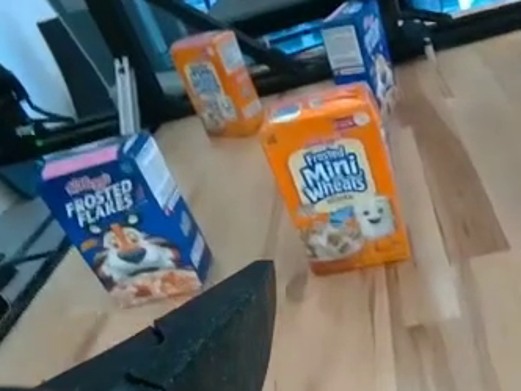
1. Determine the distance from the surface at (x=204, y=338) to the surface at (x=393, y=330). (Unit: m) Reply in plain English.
Close to 0.254 m.
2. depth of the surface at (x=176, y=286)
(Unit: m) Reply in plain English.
Looks like 0.414 m.
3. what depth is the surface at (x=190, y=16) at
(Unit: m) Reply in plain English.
0.725 m.
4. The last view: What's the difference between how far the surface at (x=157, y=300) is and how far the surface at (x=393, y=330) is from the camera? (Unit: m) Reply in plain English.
0.118 m.
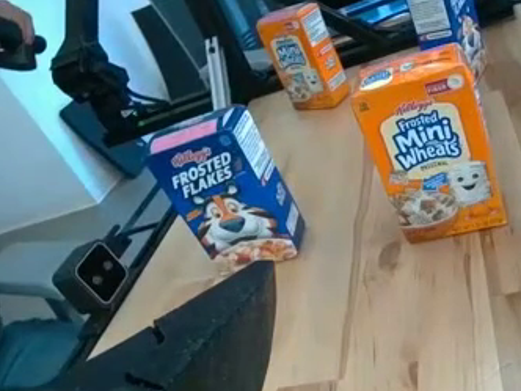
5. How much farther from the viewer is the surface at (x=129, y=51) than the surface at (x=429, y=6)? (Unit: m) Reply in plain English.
Something like 3.019 m.
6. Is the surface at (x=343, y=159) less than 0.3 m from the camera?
No.
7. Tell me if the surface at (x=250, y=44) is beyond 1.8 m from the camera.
No.
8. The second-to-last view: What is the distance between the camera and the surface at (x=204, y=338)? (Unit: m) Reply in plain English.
About 0.074 m from the camera.
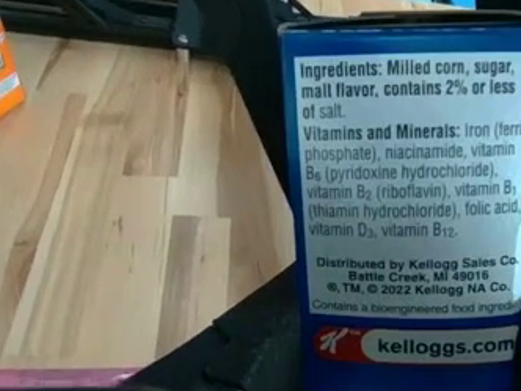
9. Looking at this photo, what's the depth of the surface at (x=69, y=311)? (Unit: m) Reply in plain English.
Roughly 0.364 m.
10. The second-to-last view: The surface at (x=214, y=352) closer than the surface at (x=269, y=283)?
Yes.
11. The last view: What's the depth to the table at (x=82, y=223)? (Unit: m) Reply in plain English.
That's 0.411 m.
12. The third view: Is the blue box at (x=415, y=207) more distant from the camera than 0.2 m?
No.
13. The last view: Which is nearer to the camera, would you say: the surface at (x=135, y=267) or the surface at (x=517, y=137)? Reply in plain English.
It looks like the surface at (x=517, y=137) is nearer.
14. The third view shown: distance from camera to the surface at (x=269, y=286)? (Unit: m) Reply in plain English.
Approximately 0.092 m.
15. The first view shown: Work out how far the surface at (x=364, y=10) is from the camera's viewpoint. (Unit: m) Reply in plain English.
The depth is 0.514 m.
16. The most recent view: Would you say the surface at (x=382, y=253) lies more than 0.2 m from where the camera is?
No.
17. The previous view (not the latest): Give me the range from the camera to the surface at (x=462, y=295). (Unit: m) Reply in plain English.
Depth: 0.298 m.
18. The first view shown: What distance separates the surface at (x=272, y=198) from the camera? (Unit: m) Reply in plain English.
About 0.499 m from the camera.
